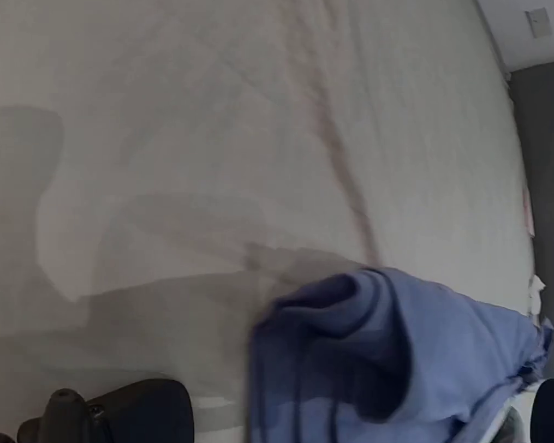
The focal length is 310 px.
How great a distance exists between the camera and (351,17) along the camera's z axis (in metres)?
0.182

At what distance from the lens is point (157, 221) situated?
0.316 feet

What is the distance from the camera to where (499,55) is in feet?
3.274

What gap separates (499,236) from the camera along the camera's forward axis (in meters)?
0.441

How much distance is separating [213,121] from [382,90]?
0.143m

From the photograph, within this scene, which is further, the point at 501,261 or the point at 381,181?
the point at 501,261

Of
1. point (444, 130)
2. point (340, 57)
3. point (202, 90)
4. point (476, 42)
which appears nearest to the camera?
point (202, 90)

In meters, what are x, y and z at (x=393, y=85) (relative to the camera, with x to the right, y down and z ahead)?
(0.084, -0.106, 0.212)

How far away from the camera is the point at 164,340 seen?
9.2 cm

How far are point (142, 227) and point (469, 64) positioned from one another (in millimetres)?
611

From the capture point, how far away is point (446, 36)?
36.2cm

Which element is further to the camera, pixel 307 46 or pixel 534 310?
pixel 534 310

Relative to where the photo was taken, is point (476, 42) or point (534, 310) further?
point (534, 310)

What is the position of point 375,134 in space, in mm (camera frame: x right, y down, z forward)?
(61, -57, 186)

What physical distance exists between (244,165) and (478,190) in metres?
0.373

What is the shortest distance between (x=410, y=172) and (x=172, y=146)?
17.6 centimetres

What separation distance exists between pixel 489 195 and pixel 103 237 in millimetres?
502

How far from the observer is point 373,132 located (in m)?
0.184

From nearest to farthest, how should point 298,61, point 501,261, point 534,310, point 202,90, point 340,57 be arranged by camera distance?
point 202,90 < point 298,61 < point 340,57 < point 501,261 < point 534,310

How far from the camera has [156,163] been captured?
9.6cm

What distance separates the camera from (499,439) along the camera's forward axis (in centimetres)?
31.9

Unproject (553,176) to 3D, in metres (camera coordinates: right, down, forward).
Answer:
(1.079, -0.201, 0.882)

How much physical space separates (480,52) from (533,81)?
2.937ft
